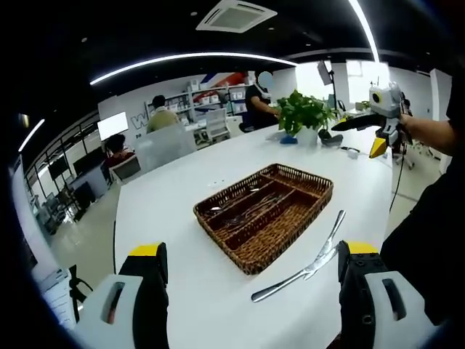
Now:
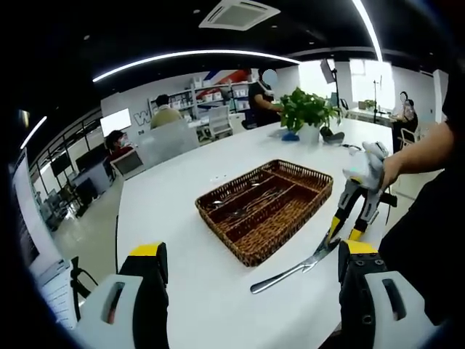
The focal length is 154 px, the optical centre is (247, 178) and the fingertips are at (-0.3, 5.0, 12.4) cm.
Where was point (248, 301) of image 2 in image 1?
[248, 309]
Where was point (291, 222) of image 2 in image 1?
[292, 229]
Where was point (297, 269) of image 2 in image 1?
[299, 276]
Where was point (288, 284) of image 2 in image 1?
[289, 292]
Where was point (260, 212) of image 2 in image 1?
[259, 219]
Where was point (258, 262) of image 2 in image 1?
[258, 270]
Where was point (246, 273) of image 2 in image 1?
[247, 282]
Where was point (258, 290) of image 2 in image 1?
[259, 298]
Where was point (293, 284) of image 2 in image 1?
[294, 291]
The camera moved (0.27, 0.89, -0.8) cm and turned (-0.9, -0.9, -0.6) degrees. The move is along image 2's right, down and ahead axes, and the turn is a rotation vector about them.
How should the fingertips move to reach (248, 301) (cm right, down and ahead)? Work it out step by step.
In image 1: (248, 309)
Lens distortion: too large to triangulate
Depth ≈ 20.6 cm
Right of the camera ≈ 0.2 cm
Down from the camera ≈ 21.5 cm
From the fingertips = (right, down, depth) - fingertips = (0.2, 21.5, 20.6) - (-0.3, 5.0, 12.4) = (0.5, 16.5, 8.2) cm
If I closed now, would that point be between the fingertips? no
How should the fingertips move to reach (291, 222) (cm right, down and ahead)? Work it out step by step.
In image 1: (292, 229)
Lens distortion: small
Corrected for the turn = (292, 229) rotated by (0.9, 0.9, 0.6) degrees = (294, 227)
Shift in y = 227 - 222 = 5 px, too small to triangulate
Depth ≈ 30.7 cm
Right of the camera ≈ 9.5 cm
Down from the camera ≈ 9.3 cm
From the fingertips = (right, down, depth) - fingertips = (9.5, 9.3, 30.7) - (-0.3, 5.0, 12.4) = (9.8, 4.3, 18.3) cm
If I closed now, would that point be between the fingertips? no
